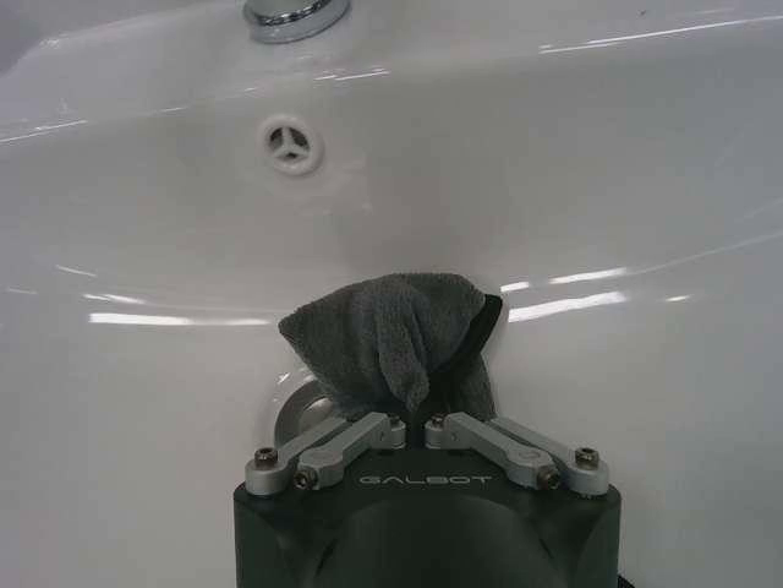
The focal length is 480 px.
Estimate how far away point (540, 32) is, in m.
0.171
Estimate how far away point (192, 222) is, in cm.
23.3
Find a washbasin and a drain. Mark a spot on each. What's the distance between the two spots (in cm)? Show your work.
Washbasin: at (463, 164), depth: about 19.8 cm
Drain: at (291, 147), depth: about 20.2 cm
Offset across the image: about 7.2 cm
Depth offset = 20.2 - 19.8 = 0.4 cm
Straight-line distance = sqrt(offset across the image^2 + depth offset^2) = sqrt(7.2^2 + 0.4^2) = 7.2 cm
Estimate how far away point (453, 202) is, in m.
0.210
